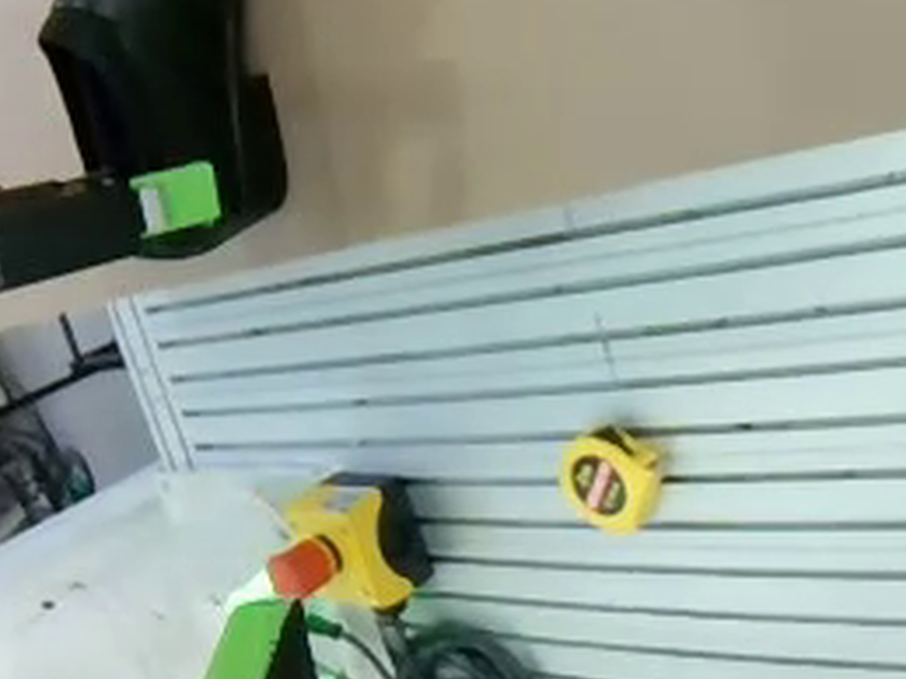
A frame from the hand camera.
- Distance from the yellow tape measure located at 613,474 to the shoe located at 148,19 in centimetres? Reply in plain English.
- The distance is about 36.3 cm.
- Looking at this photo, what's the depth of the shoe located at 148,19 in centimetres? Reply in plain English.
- Roughly 52.6 cm from the viewpoint.
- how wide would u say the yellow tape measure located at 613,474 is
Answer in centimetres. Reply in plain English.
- 6.1 cm
